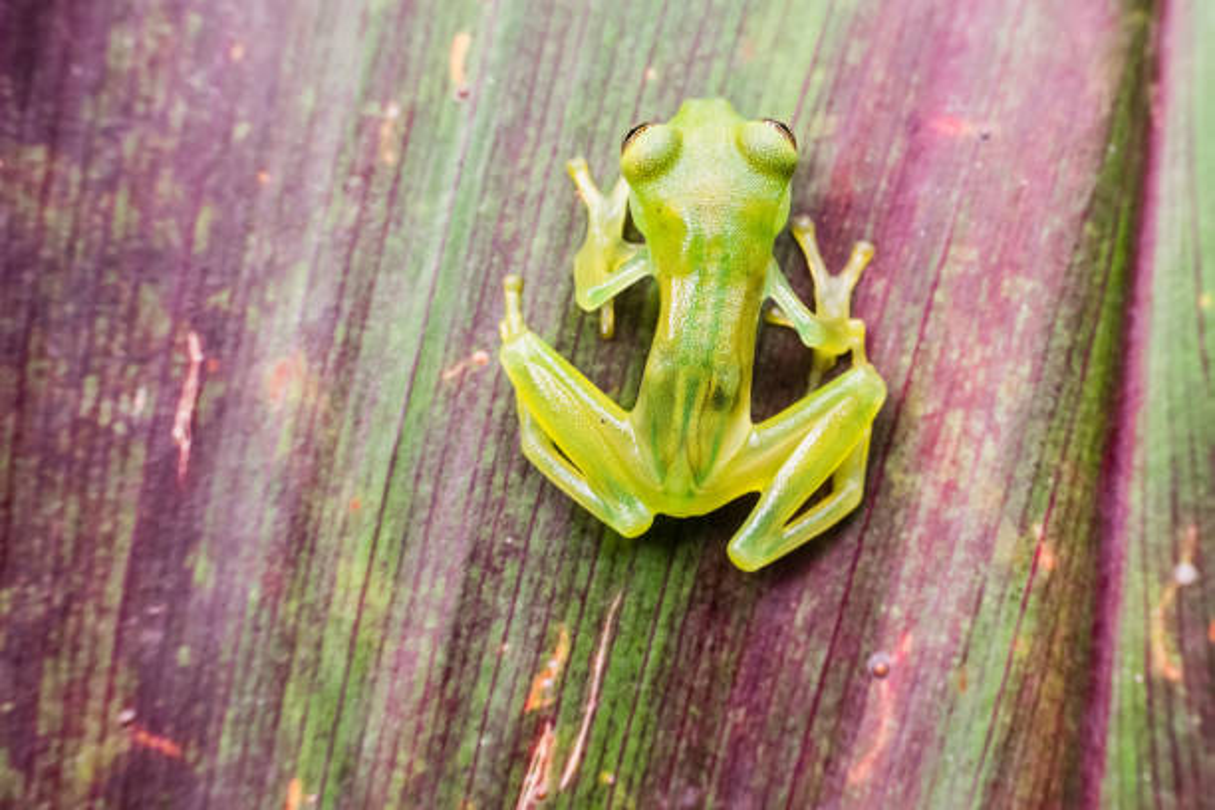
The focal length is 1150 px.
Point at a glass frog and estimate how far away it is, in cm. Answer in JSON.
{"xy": [701, 346], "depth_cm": 6.4}
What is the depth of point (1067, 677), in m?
0.061
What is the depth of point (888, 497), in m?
0.065
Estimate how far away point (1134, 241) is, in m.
0.061
